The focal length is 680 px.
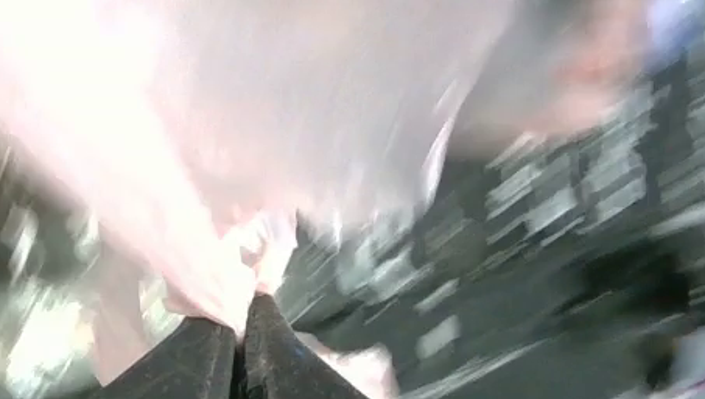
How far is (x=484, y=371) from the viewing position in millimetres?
485

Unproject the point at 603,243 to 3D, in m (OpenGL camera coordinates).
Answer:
(0.191, -0.035, -0.553)

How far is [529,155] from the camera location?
50.9 centimetres

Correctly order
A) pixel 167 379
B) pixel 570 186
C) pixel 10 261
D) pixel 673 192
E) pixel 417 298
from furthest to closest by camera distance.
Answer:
pixel 673 192 → pixel 570 186 → pixel 417 298 → pixel 10 261 → pixel 167 379

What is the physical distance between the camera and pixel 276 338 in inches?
4.24

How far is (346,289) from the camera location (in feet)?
1.376

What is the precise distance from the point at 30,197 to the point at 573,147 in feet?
1.289

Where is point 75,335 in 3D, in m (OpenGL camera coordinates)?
(-0.141, -0.070, -0.326)

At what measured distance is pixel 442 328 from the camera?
46.5 centimetres

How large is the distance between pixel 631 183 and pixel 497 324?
175 millimetres

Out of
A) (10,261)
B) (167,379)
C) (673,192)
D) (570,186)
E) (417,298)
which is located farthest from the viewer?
(673,192)

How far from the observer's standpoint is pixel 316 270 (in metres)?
0.407

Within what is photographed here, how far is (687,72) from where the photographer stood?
614 mm

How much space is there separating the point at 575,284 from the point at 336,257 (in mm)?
215

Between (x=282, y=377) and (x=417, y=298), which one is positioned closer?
(x=282, y=377)

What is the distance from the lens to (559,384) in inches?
20.72

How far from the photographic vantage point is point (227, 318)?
12.2 centimetres

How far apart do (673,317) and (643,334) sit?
3.6 centimetres

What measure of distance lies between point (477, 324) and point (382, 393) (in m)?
0.090

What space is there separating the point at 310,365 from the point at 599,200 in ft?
1.627

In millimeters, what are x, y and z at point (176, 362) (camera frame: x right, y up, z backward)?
(-25, -23, -94)

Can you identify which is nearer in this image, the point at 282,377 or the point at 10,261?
the point at 282,377
